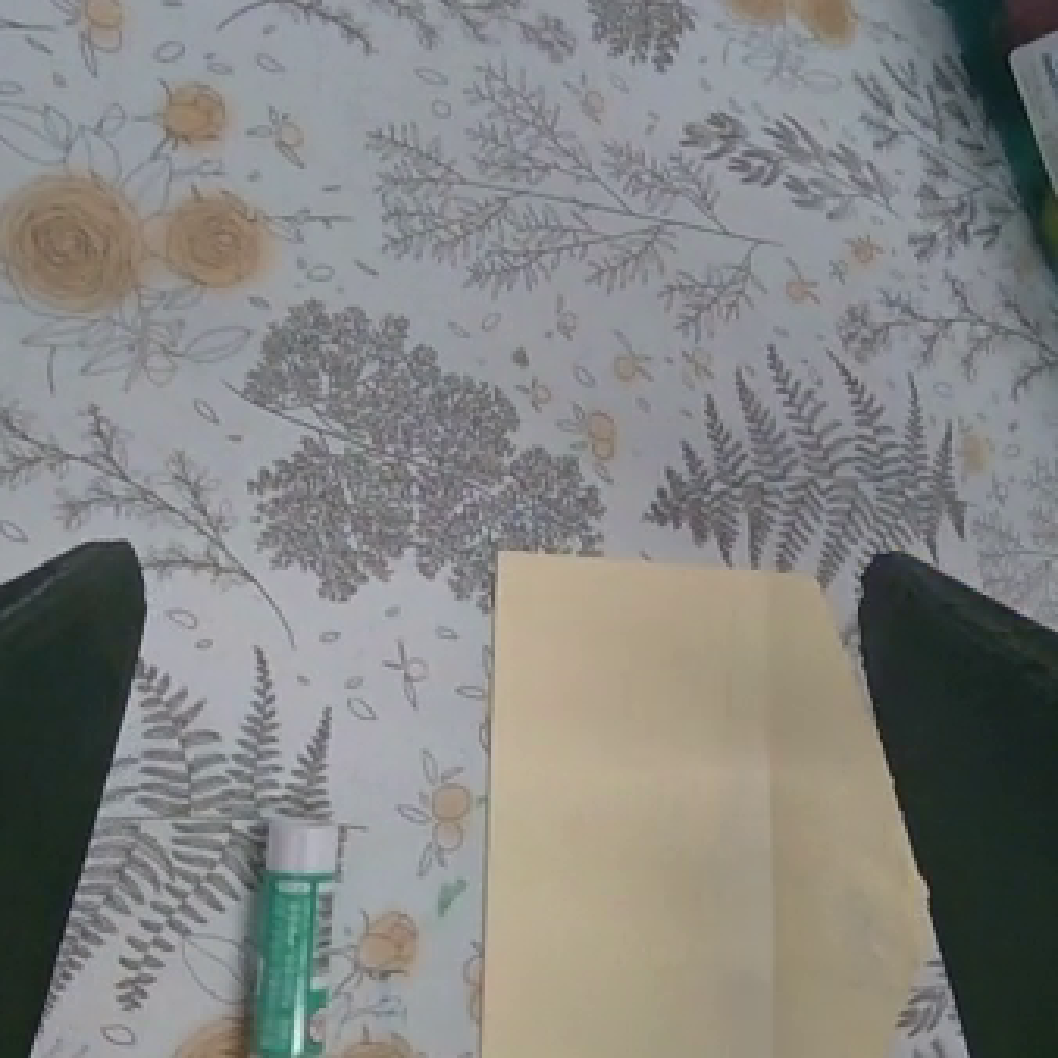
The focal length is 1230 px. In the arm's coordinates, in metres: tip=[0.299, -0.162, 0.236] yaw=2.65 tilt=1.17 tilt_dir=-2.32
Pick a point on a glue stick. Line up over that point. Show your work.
Glue stick: at (298, 887)
Spot straight below the gripper: (92, 644)
Error right in the picture ≈ 0.055 m
Error up in the picture ≈ -0.063 m
Picture right, in the arm's axes = (cos(yaw), sin(yaw)) = (cos(2.65), sin(2.65)) = (-0.882, 0.472)
Picture up, in the arm's axes = (-sin(yaw), cos(yaw)) = (-0.472, -0.882)
Move = error right * picture right + error up * picture up = 0.055 * (-0.882, 0.472) + (-0.063) * (-0.472, -0.882) = (-0.019, 0.082) m
New position = tip + move = (0.299, -0.162) + (-0.019, 0.082) = (0.280, -0.080) m
Distance to move = sqrt((-0.019)^2 + 0.082^2) = 0.084 m
Lined up to begin with (within 0.02 m)? 0.084 >= 0.02, so no
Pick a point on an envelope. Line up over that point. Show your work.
Envelope: at (702, 903)
Spot straight below the gripper: (92, 644)
Error right in the picture ≈ 0.204 m
Error up in the picture ≈ -0.079 m
Picture right, in the arm's axes = (cos(yaw), sin(yaw)) = (cos(2.65), sin(2.65)) = (-0.882, 0.472)
Picture up, in the arm's axes = (-sin(yaw), cos(yaw)) = (-0.472, -0.882)
Move = error right * picture right + error up * picture up = 0.204 * (-0.882, 0.472) + (-0.079) * (-0.472, -0.882) = (-0.143, 0.166) m
New position = tip + move = (0.299, -0.162) + (-0.143, 0.166) = (0.156, 0.004) m
Distance to move = sqrt((-0.143)^2 + 0.166^2) = 0.219 m
Lined up to begin with (within 0.02 m)? 0.219 >= 0.02, so no
